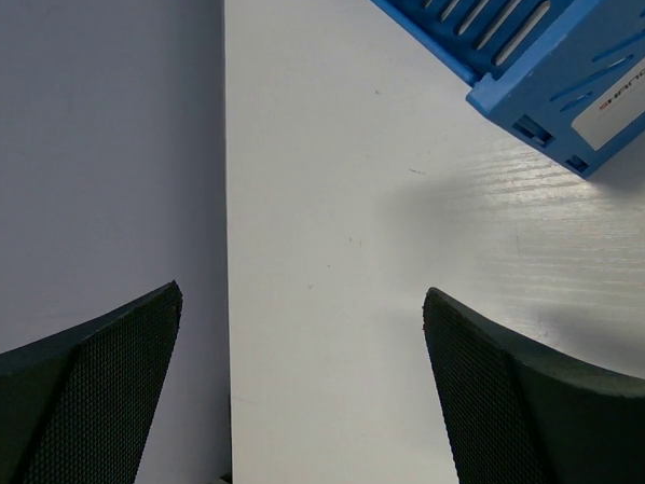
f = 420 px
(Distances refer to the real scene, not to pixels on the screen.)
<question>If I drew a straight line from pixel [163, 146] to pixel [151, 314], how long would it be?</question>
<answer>My estimate is 10.9 inches.</answer>
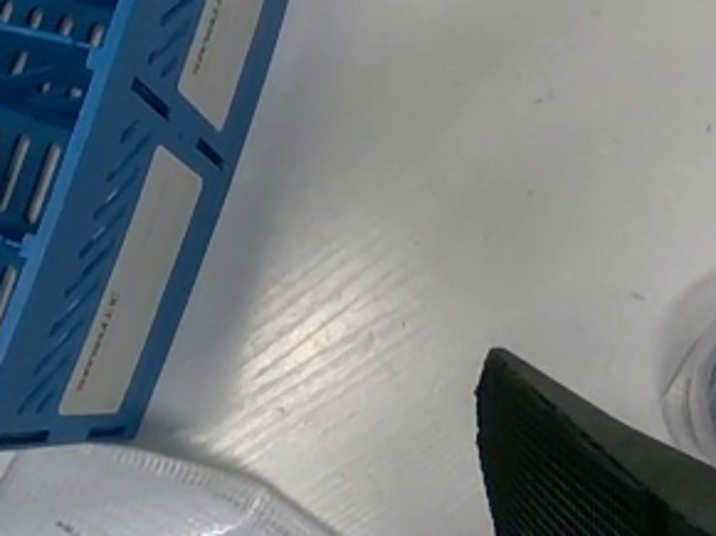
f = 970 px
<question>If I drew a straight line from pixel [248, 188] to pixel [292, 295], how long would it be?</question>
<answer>My estimate is 1.7 inches.</answer>
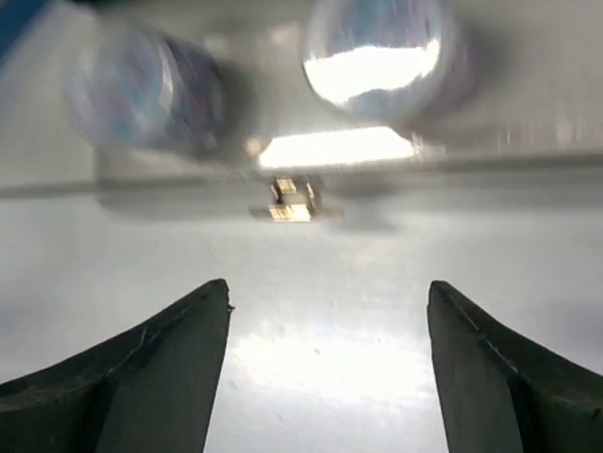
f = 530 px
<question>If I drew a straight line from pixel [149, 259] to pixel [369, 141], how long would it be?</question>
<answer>My estimate is 5.8 inches.</answer>
